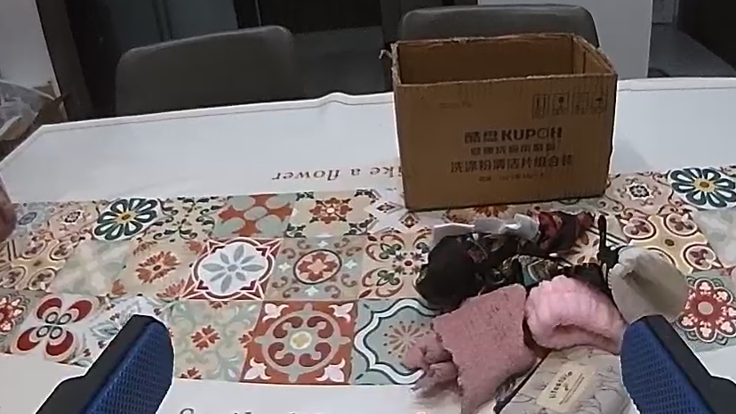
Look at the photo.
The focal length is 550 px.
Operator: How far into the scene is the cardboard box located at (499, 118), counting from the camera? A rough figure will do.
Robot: About 0.54 metres
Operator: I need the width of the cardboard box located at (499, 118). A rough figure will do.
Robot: About 0.23 metres
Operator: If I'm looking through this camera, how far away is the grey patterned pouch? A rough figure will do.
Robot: About 0.35 metres
